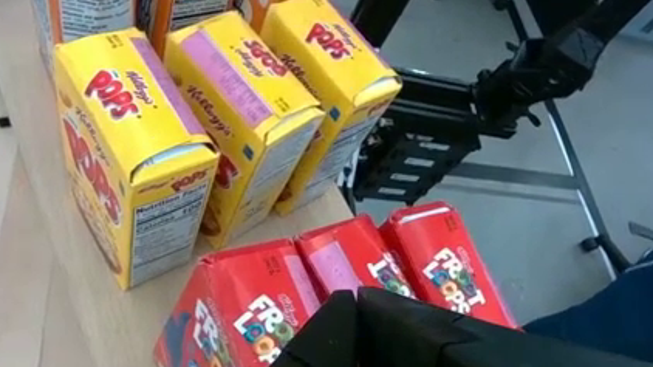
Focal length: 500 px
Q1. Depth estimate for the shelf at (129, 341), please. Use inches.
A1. Roughly 10.6 inches.

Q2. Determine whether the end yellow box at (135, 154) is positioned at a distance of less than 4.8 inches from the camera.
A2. no

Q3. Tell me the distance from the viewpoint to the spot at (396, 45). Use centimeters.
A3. Approximately 218.5 centimeters.

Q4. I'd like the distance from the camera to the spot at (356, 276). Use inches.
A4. 7.8 inches or so.

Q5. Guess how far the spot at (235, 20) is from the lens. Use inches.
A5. I'd say 9.7 inches.

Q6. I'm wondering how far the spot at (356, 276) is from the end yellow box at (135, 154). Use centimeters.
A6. Roughly 10.1 centimeters.

